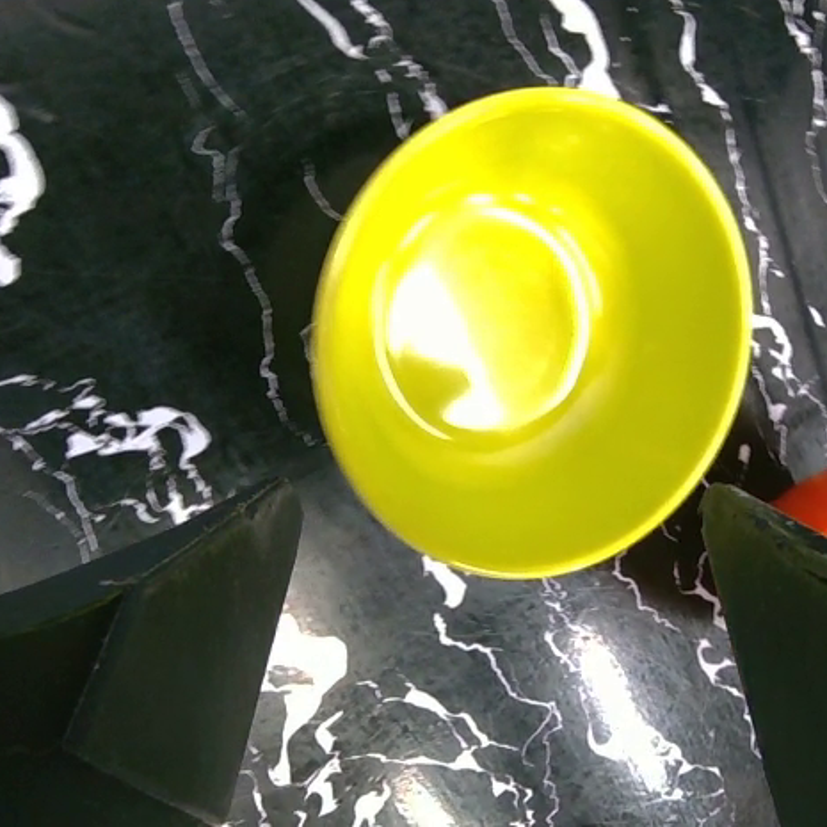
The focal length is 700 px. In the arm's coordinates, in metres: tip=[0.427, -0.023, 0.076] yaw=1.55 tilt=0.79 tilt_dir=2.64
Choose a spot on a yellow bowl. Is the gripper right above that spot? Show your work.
Yellow bowl: pixel (532, 315)
Spot straight below the gripper: (431, 446)
Offset right in the picture ≈ 0.032 m
Offset up in the picture ≈ 0.036 m
Picture right, in the arm's axes = (cos(yaw), sin(yaw)) = (cos(1.55), sin(1.55)) = (0.021, 1.000)
Picture up, in the arm's axes = (-sin(yaw), cos(yaw)) = (-1.000, 0.021)
Move = offset right × picture right + offset up × picture up = 0.032 × (0.021, 1.000) + 0.036 × (-1.000, 0.021) = (-0.035, 0.033) m
Goal = tip + move = (0.427, -0.023) + (-0.035, 0.033) = (0.392, 0.010) m
Length of the move = √((-0.035)² + 0.033²) = 0.048 m
Lined up (within 0.02 m)? 0.048 ≥ 0.02, so no
